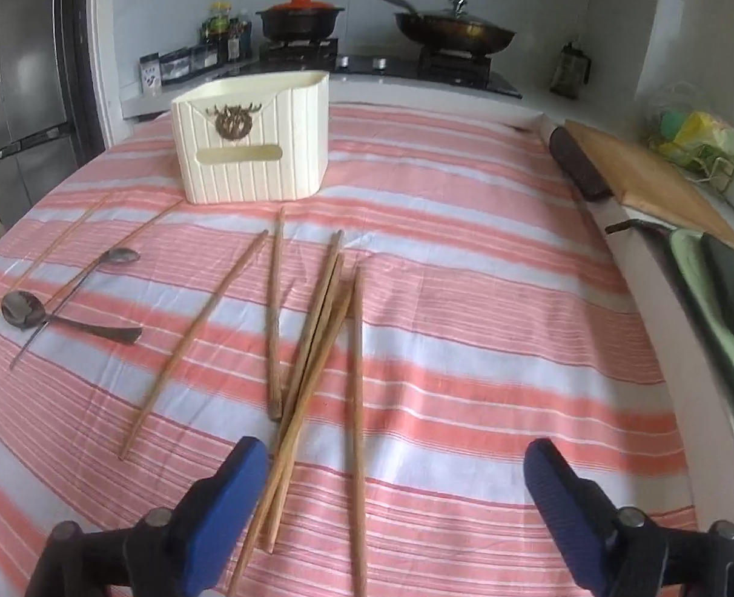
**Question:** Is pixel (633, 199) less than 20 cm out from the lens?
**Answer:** no

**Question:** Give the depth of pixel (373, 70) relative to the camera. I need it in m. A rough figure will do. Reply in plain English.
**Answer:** Along the camera's viewing axis, pixel (373, 70) is 0.76 m out.

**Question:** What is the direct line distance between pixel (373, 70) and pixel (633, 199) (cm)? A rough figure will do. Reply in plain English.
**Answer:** The direct distance between pixel (373, 70) and pixel (633, 199) works out to 67 cm.

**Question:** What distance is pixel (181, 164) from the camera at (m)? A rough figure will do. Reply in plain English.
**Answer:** Measured from the camera, pixel (181, 164) is 0.36 m away.

